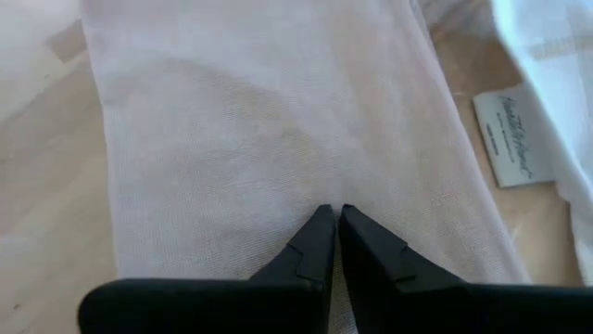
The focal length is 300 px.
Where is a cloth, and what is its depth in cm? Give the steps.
Pixel: (281, 112)
Endpoints: (107, 141), (468, 141)
Apparent size = 468 - 107 = 361 px
Real size: about 13.7 cm
Depth = focal length * real size / apparent size = 300 * 13.7 / 361 = 11.4 cm
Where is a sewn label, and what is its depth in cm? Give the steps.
Pixel: (507, 110)
Endpoints: (502, 90), (523, 183)
Apparent size = sqrt((523 - 502)^2 + (183 - 90)^2) = 95 px
Real size: about 4.0 cm
Depth = focal length * real size / apparent size = 300 * 4.0 / 95 = 12.6 cm
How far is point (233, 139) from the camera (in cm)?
11.2
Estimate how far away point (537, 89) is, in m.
0.119
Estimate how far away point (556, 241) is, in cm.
11.2
